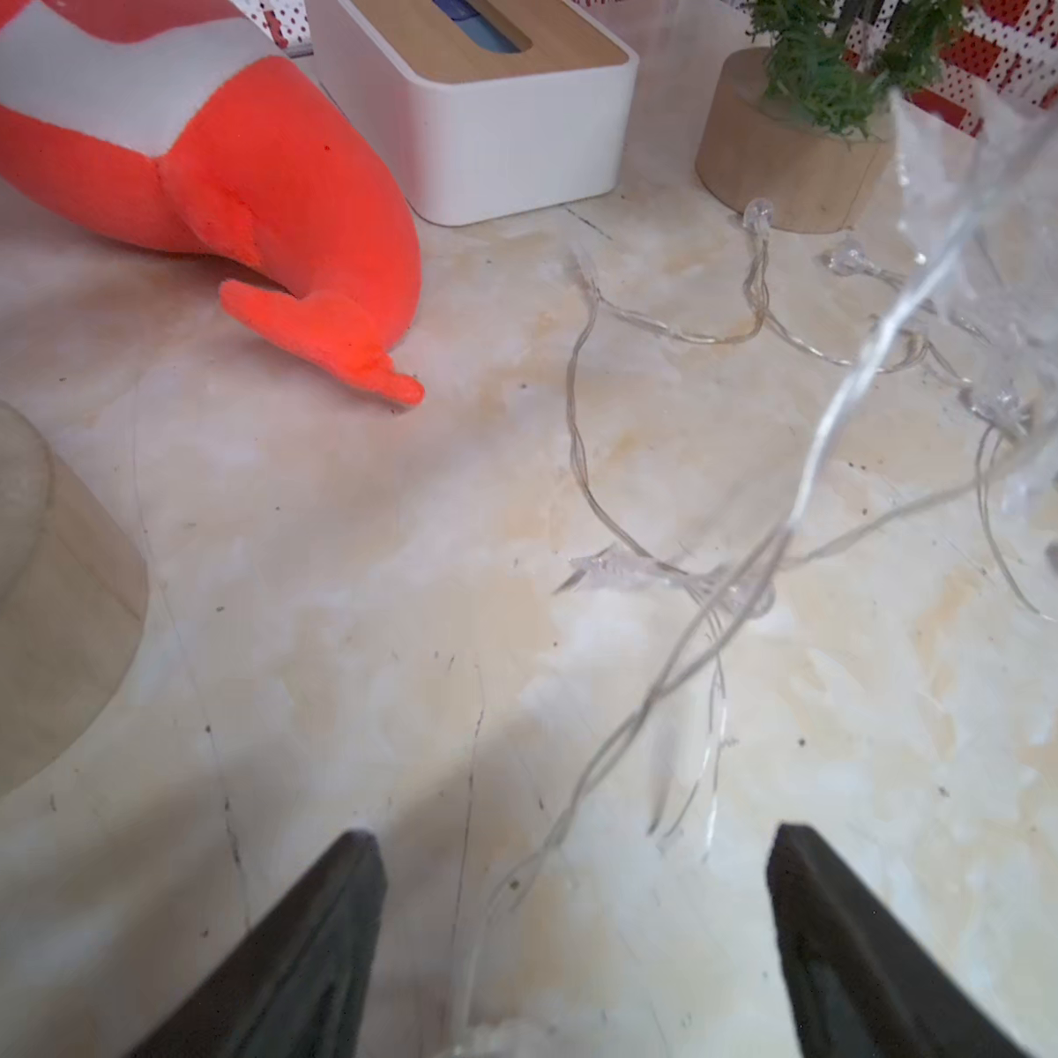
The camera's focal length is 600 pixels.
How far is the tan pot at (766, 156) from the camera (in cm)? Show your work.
True size ≈ 10.3 cm
Edge pixels: (712, 105), (866, 202)
Apparent size = sqrt((866 - 712)^2 + (202 - 105)^2) = 182 px
Distance from the camera = focal length * true size / apparent size = 600 * 10.3 / 182 = 34.0 cm
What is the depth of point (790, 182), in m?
0.329
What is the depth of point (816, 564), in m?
0.222
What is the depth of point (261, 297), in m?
0.194
